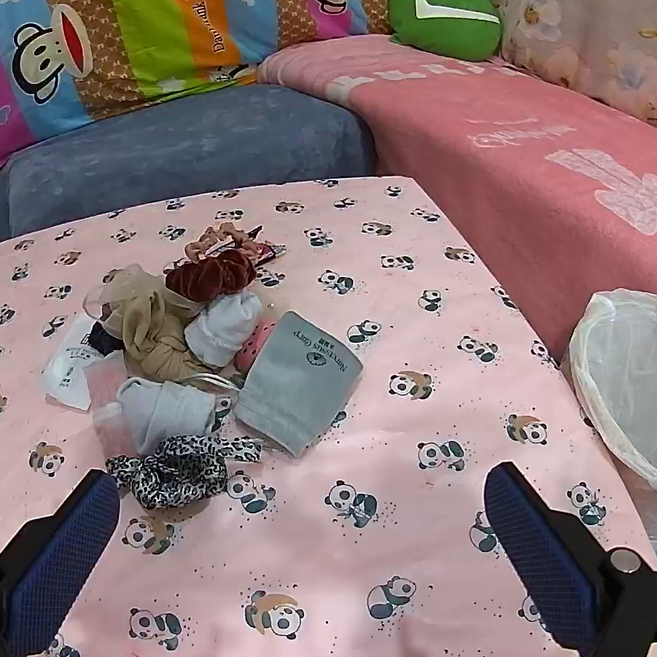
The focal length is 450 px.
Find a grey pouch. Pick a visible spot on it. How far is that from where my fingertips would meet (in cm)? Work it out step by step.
Where the fingertips would meet: at (297, 454), depth ≈ 13.1 cm
Grey pouch: at (302, 375), depth ≈ 32.2 cm
Forward = object depth − fingertip depth = 32.2 − 13.1 = 19.1 cm
Right of the fingertips ≈ 0.4 cm
Down from the fingertips ≈ -0.8 cm
Distance = √(forward² + right² + down²) = √(19.1² + 0.4² + (-0.8)²) = 19.1 cm
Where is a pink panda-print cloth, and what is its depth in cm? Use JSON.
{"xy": [327, 631], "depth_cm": 22.5}
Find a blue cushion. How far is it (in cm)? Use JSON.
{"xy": [254, 135], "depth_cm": 79.4}
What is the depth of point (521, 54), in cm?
102.3
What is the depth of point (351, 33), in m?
1.09
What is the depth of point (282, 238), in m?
0.50
